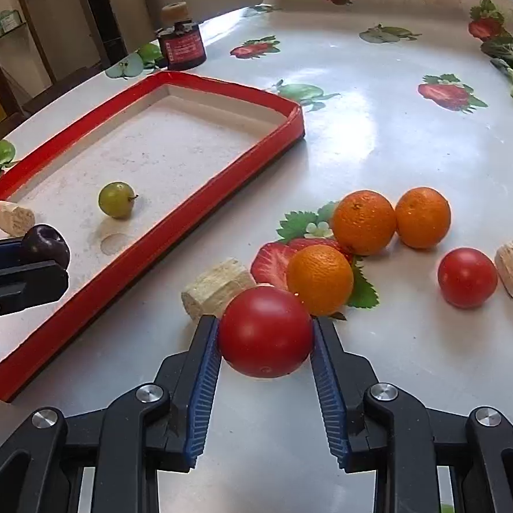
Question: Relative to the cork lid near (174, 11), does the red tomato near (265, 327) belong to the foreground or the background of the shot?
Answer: the foreground

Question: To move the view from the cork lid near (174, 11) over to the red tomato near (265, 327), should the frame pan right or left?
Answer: right

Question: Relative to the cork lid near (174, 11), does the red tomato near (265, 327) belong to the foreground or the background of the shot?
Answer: the foreground

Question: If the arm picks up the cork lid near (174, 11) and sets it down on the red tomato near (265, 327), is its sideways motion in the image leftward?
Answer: no

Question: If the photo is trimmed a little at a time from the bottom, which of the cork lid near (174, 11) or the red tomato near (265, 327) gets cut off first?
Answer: the red tomato

